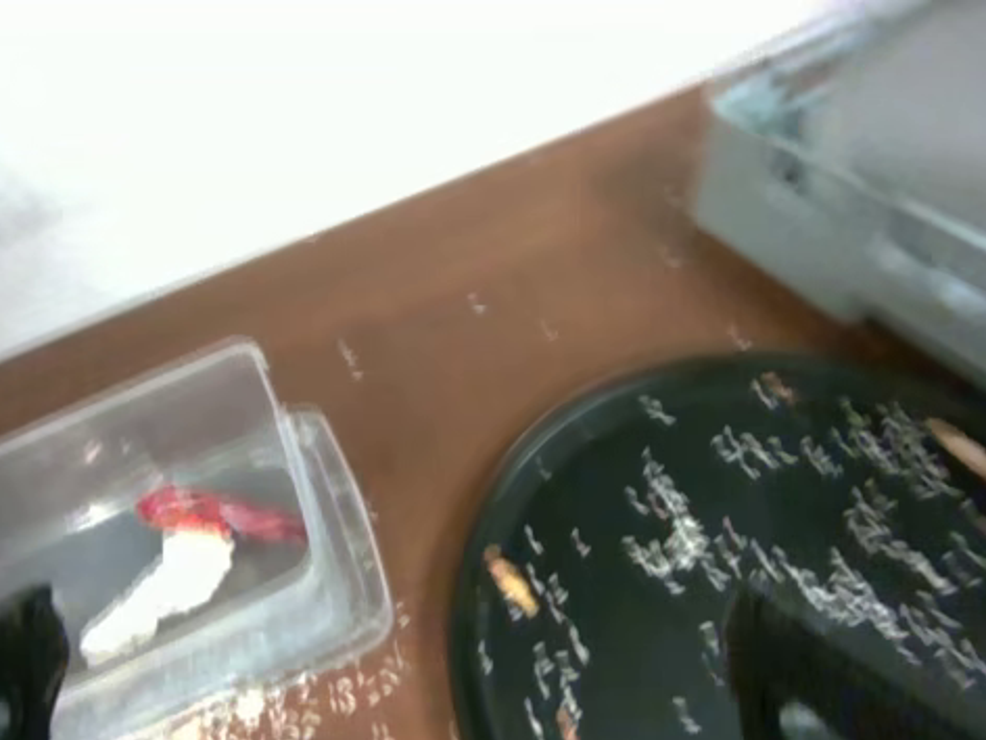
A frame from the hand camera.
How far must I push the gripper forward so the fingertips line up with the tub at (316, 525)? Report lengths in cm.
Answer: 21.0 centimetres
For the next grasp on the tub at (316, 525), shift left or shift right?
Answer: Left
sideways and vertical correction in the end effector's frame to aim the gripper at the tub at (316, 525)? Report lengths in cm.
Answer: Left by 4.3 centimetres and down by 15.0 centimetres
